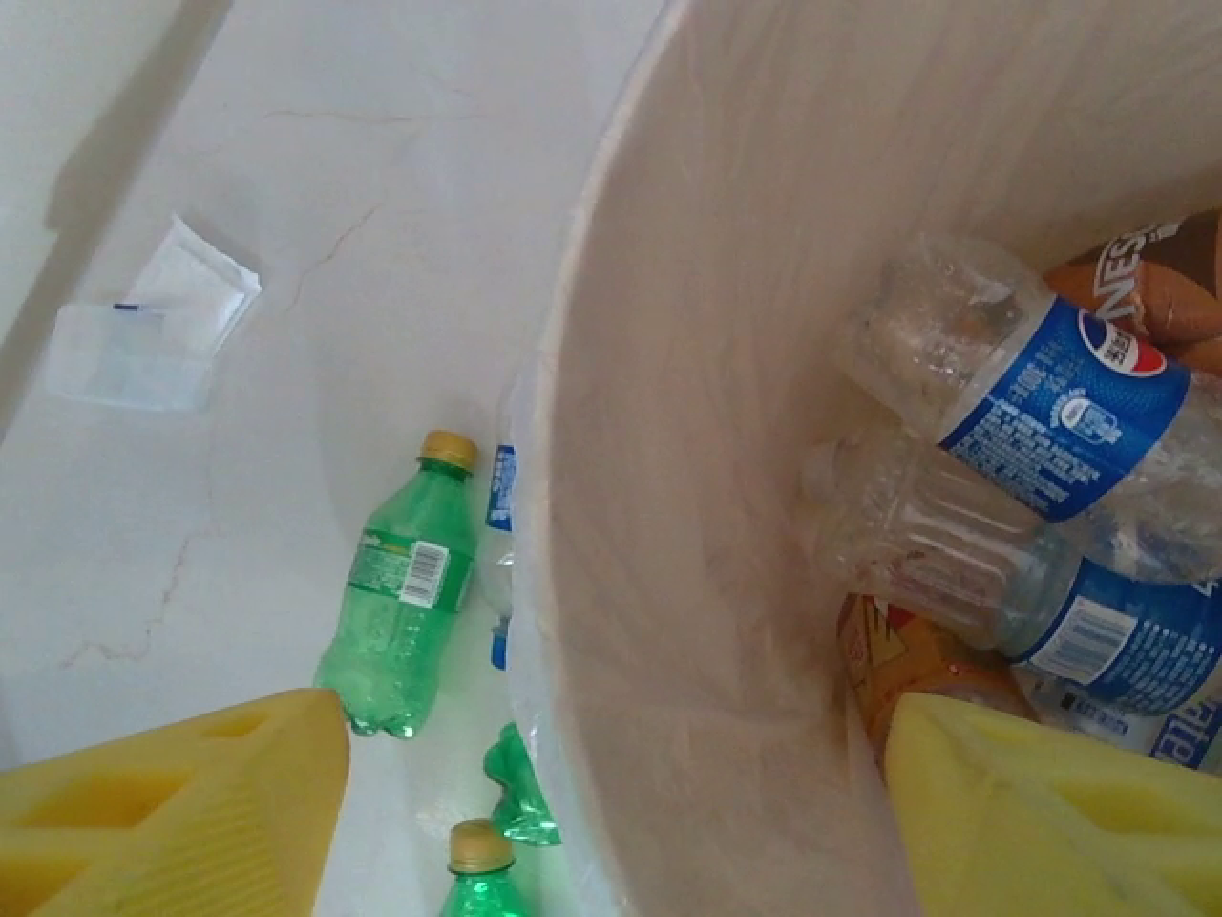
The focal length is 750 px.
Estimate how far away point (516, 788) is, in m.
0.345
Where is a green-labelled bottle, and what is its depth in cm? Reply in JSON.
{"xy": [409, 574], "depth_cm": 37.6}
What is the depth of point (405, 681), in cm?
37.4
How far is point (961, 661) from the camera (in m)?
0.243
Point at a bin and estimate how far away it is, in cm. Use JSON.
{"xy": [787, 138], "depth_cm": 15.2}
